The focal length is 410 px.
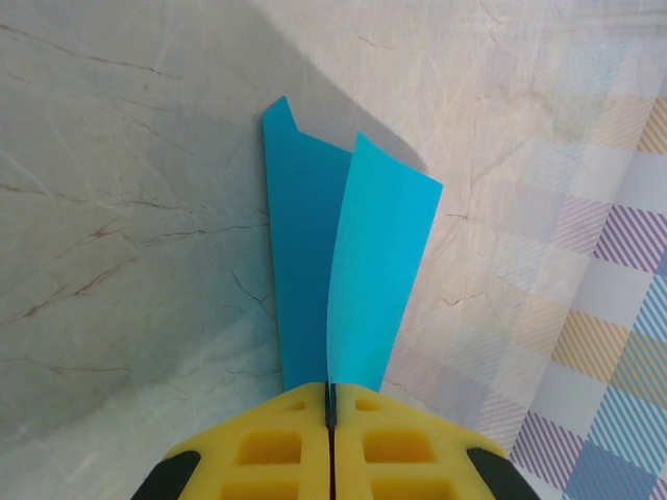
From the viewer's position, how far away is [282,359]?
0.429 ft

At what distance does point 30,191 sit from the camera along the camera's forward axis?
0.069 metres

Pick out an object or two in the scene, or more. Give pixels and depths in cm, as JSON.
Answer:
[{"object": "paper", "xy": [345, 261], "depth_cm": 13.4}]

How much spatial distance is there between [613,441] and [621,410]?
4.5 cm

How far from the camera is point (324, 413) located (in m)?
0.074

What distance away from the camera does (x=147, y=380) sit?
98 millimetres

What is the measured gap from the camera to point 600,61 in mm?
305

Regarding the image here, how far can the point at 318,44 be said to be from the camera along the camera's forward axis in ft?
0.342

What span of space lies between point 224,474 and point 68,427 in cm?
5.1

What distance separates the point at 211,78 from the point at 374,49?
0.056m

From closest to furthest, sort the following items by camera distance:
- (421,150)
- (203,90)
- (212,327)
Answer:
(203,90)
(212,327)
(421,150)

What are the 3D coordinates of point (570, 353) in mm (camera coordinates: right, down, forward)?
(372, 157, 620)

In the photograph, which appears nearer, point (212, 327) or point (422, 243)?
point (212, 327)

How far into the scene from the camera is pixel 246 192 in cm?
10.2

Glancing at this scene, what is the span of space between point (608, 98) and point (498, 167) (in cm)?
22.8

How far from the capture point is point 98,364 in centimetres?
8.7

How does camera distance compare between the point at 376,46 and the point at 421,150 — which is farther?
the point at 421,150

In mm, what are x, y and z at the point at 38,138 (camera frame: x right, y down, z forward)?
(-48, -19, 67)
